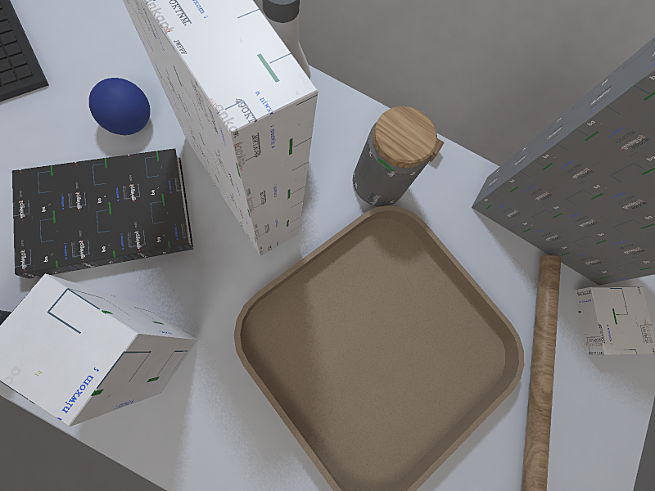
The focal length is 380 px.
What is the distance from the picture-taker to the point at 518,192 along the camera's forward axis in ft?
1.466

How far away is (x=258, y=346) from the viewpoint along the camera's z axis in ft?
1.450

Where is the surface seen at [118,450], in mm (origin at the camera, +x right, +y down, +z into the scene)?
(-221, 217, 401)

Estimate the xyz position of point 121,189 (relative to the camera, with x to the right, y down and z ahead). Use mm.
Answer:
(-245, -67, 451)

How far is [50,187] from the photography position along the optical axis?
0.442m

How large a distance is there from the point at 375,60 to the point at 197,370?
30.46 inches

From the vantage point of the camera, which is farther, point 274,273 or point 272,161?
point 274,273

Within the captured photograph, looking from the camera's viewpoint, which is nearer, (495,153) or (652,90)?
(652,90)

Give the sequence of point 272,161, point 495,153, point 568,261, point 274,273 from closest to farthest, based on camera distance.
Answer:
point 272,161 < point 274,273 < point 568,261 < point 495,153

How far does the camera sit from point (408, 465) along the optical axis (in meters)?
0.427

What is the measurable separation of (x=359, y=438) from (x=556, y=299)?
0.297 meters

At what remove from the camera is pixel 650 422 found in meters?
1.264

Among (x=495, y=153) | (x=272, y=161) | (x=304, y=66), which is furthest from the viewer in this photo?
(x=495, y=153)

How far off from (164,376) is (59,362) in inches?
6.02

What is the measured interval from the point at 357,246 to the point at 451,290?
0.133 metres

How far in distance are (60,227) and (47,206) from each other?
30 millimetres

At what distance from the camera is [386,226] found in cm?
50.0

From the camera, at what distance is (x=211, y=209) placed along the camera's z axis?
1.581 ft

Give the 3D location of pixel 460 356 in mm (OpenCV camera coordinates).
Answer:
(163, 136, 466)

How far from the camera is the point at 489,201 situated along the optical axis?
1.612 ft

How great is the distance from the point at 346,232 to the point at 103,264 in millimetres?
290

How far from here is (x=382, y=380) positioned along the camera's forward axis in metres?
0.448

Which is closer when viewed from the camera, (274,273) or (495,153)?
(274,273)
